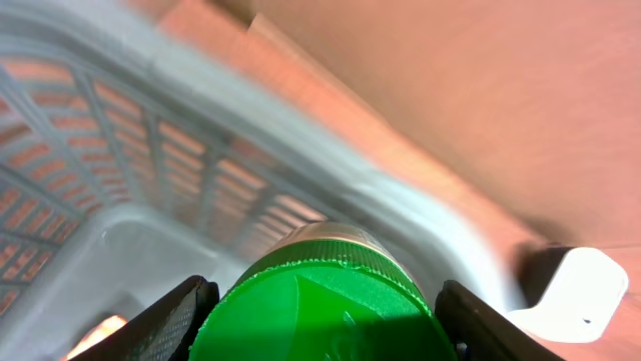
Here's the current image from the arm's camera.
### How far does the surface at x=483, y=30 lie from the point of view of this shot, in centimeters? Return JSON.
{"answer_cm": 34.1}

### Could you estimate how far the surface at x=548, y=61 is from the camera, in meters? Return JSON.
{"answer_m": 0.333}

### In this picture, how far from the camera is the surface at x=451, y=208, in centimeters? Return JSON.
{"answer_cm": 50.8}

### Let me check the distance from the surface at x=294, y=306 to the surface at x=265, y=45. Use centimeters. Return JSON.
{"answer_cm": 47.7}

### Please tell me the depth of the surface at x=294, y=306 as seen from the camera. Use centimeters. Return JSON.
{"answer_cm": 7.3}

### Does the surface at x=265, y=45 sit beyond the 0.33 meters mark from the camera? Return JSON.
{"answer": true}

